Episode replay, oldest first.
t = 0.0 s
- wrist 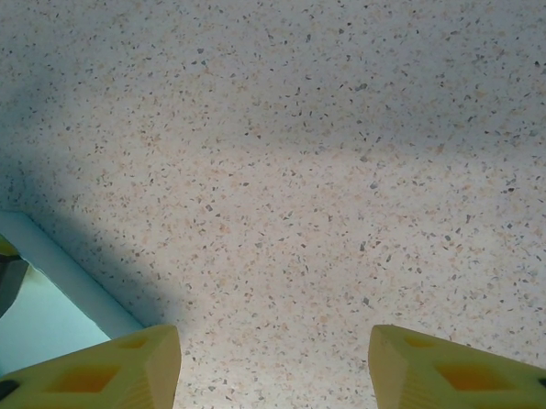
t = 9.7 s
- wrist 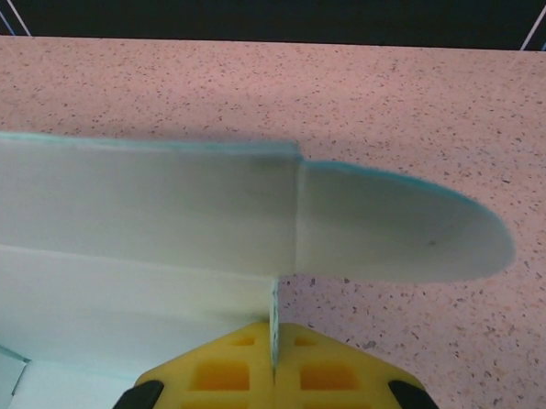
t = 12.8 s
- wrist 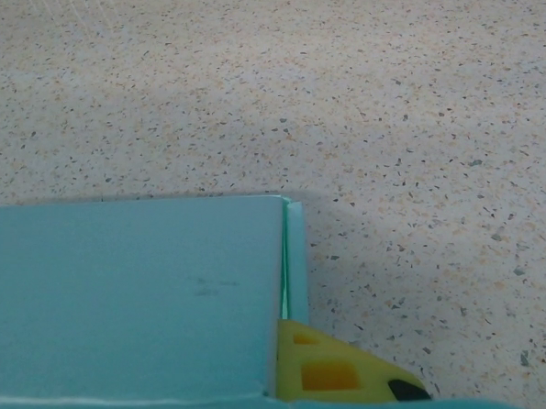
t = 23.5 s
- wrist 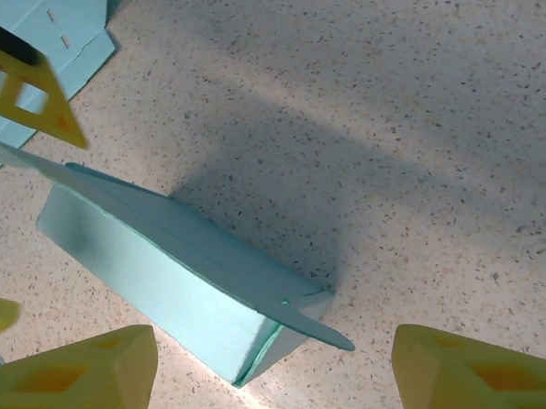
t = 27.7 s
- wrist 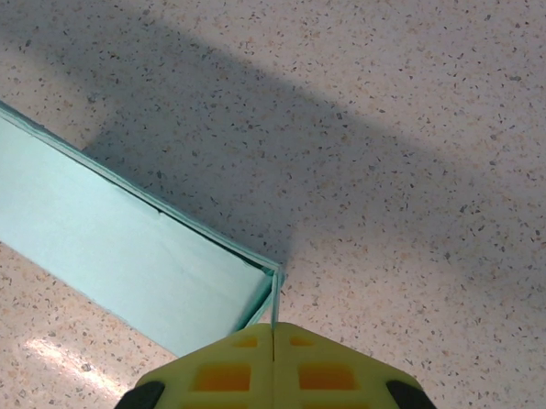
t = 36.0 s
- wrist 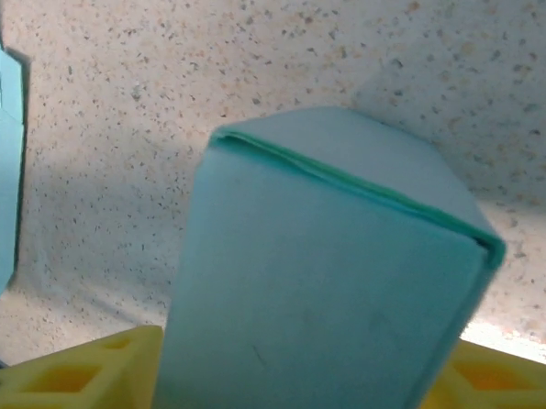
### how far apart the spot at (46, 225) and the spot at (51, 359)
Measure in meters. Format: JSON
{"result_m": 0.255}

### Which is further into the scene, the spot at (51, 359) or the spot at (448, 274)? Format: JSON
{"result": "spot at (51, 359)"}

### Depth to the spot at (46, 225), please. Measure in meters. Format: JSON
{"result_m": 0.284}

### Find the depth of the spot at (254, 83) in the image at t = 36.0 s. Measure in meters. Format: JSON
{"result_m": 0.166}

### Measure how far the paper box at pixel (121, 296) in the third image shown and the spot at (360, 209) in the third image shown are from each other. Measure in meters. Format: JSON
{"result_m": 0.125}

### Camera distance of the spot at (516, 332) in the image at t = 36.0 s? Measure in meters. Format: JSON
{"result_m": 0.132}

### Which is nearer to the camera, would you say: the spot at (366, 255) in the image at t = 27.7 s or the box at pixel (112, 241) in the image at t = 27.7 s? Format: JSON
{"result": "box at pixel (112, 241) in the image at t = 27.7 s"}

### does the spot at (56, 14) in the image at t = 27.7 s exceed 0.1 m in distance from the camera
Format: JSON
{"result": true}

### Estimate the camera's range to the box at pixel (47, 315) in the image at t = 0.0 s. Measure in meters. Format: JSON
{"result_m": 0.227}

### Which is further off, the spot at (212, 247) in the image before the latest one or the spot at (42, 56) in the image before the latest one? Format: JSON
{"result": "spot at (42, 56) in the image before the latest one"}

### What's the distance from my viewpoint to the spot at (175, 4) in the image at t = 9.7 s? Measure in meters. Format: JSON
{"result_m": 0.340}

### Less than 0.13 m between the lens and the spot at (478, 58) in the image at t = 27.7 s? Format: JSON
{"result": false}

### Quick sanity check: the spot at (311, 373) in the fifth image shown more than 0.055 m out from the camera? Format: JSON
{"result": true}

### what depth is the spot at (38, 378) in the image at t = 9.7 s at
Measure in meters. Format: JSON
{"result_m": 0.189}

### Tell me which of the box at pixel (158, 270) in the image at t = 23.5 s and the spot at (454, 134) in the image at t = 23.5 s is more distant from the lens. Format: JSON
{"result": "spot at (454, 134) in the image at t = 23.5 s"}

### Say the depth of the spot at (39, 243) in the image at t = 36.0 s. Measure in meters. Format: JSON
{"result_m": 0.295}

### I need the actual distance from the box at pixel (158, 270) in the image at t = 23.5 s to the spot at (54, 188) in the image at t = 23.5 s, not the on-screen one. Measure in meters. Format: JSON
{"result_m": 0.084}

